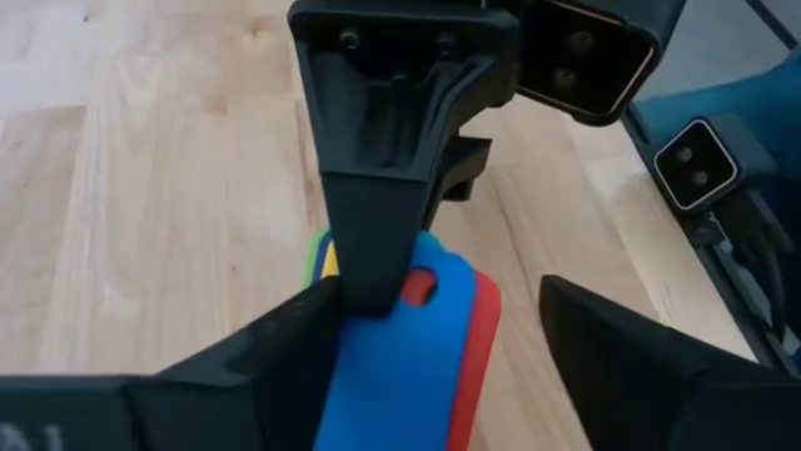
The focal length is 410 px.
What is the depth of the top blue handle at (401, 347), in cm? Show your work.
Physical span ~ 2.8 cm
Edge pixels: (341, 336), (460, 359)
Span in pixels = sqrt((460 - 341)**2 + (359 - 336)**2) = 121 px
Depth = focal length * physical span / span in pixels = 410 * 2.8 / 121 = 9.5 cm
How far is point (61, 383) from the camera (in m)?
0.035
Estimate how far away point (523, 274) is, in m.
0.235
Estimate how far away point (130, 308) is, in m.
0.213
